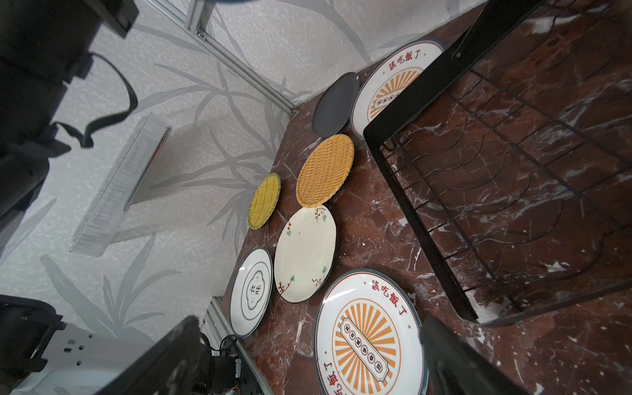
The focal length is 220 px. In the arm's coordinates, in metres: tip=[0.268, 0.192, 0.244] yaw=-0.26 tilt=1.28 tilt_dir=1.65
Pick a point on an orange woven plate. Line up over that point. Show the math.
Orange woven plate: pixel (326, 169)
Where the gripper would land: (482, 355)
Error right in the image ≈ -0.169 m
Error up in the image ≈ 0.354 m
Image right, in the arm's axes = (cos(yaw), sin(yaw)) = (cos(-0.26), sin(-0.26)) = (0.966, -0.257)
Image up, in the arm's axes = (-sin(yaw), cos(yaw)) = (0.257, 0.966)
Move = error right · image right + error up · image up = -0.169 · (0.966, -0.257) + 0.354 · (0.257, 0.966) = (-0.072, 0.385) m
Target = tip + move = (0.268, 0.192) + (-0.072, 0.385) = (0.196, 0.577) m
Length of the move = √((-0.072)² + 0.385²) = 0.392 m
Lined up before the move (within 0.02 m)? 0.392 ≥ 0.02, so no
